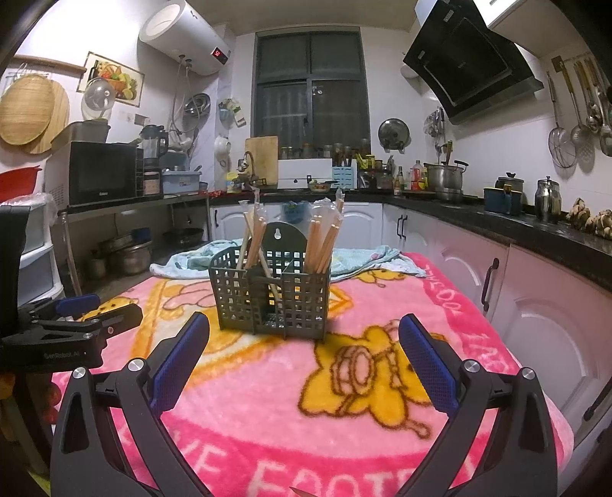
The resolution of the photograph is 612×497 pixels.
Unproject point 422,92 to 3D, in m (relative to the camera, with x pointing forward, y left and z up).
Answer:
(1.667, -1.138, 1.527)

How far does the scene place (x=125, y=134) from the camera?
1.057 metres

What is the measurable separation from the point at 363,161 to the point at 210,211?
1307mm

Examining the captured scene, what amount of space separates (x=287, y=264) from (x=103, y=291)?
0.945 meters

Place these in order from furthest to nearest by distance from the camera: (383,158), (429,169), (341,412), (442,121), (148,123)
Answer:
1. (383,158)
2. (442,121)
3. (148,123)
4. (429,169)
5. (341,412)

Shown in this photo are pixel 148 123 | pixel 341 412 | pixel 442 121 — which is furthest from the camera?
pixel 442 121

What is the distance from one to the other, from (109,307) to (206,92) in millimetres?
2062

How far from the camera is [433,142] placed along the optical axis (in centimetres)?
162.9

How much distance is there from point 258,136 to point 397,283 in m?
2.139

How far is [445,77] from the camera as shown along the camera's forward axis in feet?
3.063

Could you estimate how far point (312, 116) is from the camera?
2028mm

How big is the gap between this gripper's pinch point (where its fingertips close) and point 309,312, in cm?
19.4

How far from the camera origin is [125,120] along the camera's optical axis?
40.17 inches

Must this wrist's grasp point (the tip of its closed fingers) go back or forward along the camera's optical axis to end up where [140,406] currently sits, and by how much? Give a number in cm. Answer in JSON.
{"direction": "back", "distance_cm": 8.4}

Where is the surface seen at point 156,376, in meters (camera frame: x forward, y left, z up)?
(0.061, 0.051, -0.044)

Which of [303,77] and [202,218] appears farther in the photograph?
[303,77]

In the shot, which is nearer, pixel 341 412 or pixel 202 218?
pixel 341 412

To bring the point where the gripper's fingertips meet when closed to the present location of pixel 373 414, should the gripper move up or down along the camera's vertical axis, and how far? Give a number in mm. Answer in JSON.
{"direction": "down", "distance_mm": 131}

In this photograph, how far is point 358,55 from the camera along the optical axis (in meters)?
1.772

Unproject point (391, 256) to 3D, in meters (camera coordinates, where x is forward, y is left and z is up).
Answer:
(0.683, -0.268, -0.017)

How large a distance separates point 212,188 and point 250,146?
1.767ft

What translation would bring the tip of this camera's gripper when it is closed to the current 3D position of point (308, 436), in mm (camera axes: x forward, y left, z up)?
(40, -4, -138)

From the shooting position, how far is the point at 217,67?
1500mm

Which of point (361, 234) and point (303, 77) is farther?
point (303, 77)

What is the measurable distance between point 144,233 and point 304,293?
123.9 cm

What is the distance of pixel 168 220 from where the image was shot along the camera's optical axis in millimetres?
1638

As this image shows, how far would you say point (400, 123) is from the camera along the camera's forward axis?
176.1 cm
